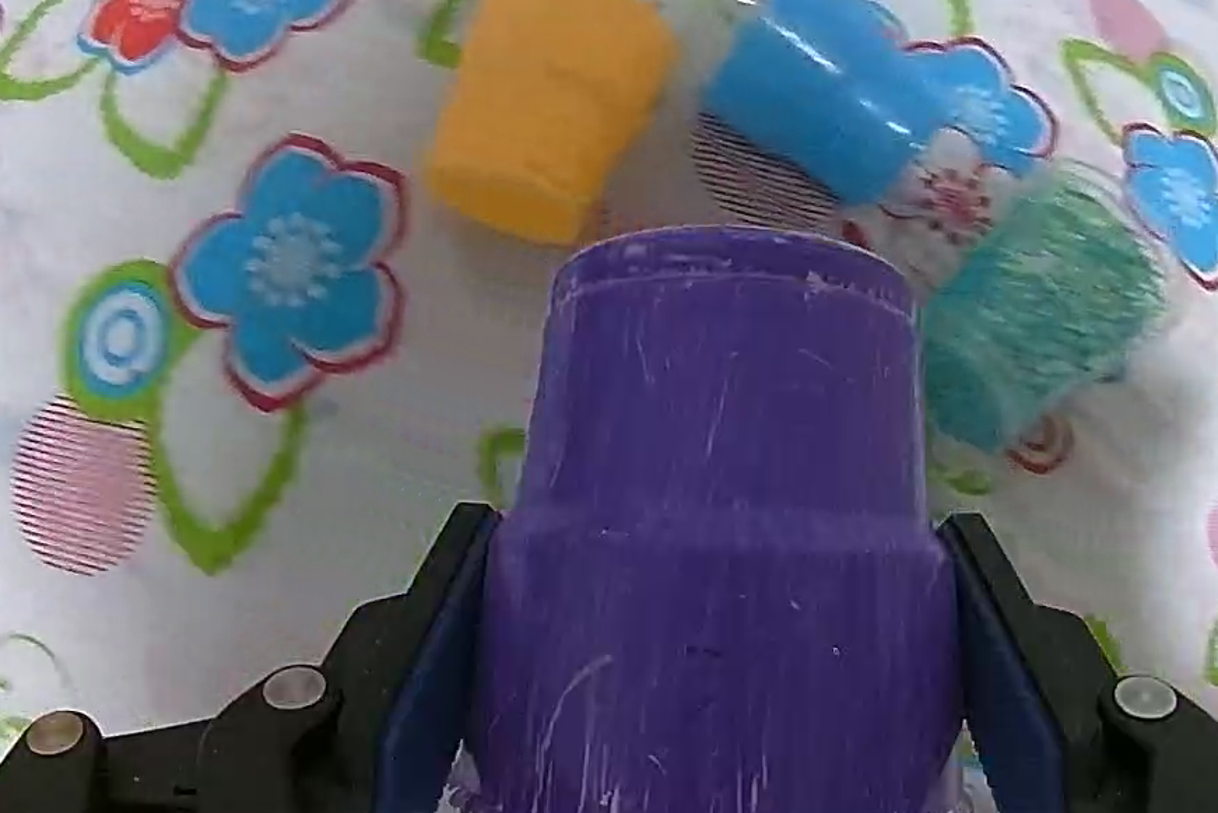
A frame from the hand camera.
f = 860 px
Mirror the photo across its vertical centre line. From the blue cup at (815, 77), which way is the orange cup at (567, 58) now, right or left? Answer: right
Which side of the blue cup at (815, 77) is the orange cup at (567, 58) not on, left or right? Answer: right
To bring the camera into contact with one of the purple cup at (722, 627) or the blue cup at (815, 77), which needs more travel? Answer: the blue cup
If a loop walks image rows from top to bottom, which of the purple cup at (722, 627) or the orange cup at (567, 58) does it hit last? Answer: the purple cup
If the gripper ignored the item closer to the image's top edge, which of the orange cup at (567, 58) or the purple cup at (722, 627) would it pick? Answer: the purple cup
